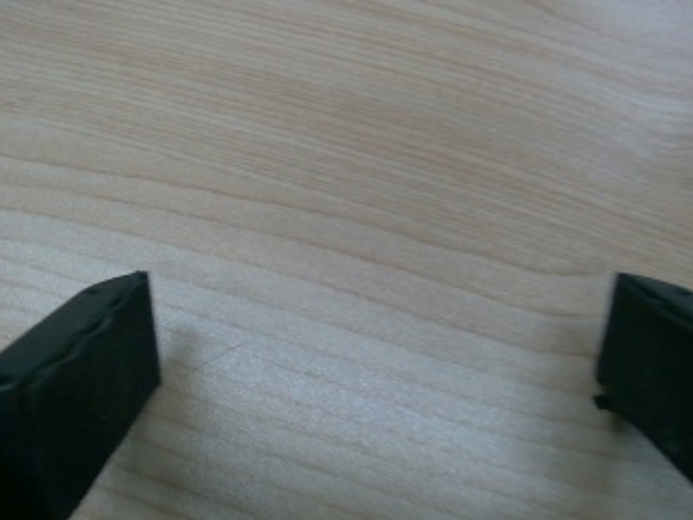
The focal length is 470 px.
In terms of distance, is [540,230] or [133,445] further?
[540,230]

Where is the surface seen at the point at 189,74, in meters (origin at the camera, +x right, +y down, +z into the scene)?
(-0.046, -0.054, 0.135)

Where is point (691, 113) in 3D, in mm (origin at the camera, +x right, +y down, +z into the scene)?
(96, -41, 133)

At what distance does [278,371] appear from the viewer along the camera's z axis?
97mm

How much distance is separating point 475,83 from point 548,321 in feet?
0.235

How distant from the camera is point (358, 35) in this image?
14.4cm

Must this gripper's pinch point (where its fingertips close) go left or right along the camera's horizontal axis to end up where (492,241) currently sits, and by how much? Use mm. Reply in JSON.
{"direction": "right", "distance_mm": 29}

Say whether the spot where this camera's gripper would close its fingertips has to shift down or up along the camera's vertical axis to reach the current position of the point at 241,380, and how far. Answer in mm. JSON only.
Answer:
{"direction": "down", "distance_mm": 18}

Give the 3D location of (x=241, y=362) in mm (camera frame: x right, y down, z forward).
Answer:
(-22, 22, 98)

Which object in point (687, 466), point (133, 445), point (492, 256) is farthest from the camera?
point (492, 256)

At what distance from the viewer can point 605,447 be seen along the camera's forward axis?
0.307 ft

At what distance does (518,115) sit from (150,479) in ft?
0.409

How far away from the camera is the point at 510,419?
95 millimetres

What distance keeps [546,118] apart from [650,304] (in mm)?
73

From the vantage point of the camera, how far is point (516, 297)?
10.7 cm

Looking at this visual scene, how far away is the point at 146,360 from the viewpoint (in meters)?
0.080

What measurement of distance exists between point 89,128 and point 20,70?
0.035 metres

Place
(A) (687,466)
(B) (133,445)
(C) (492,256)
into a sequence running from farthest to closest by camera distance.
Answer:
(C) (492,256), (B) (133,445), (A) (687,466)

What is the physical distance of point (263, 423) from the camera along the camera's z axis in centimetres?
9.2

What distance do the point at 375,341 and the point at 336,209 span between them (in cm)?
3.4

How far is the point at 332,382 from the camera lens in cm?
9.7

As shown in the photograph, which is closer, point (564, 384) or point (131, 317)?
point (131, 317)

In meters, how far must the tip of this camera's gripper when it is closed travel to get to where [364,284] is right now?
0.006

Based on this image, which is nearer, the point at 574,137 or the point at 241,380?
the point at 241,380

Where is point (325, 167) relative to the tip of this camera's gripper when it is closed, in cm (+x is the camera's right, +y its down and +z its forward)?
(-1.1, -3.0, 0.8)

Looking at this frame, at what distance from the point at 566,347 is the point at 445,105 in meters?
0.071

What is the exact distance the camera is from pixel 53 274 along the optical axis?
0.348 feet
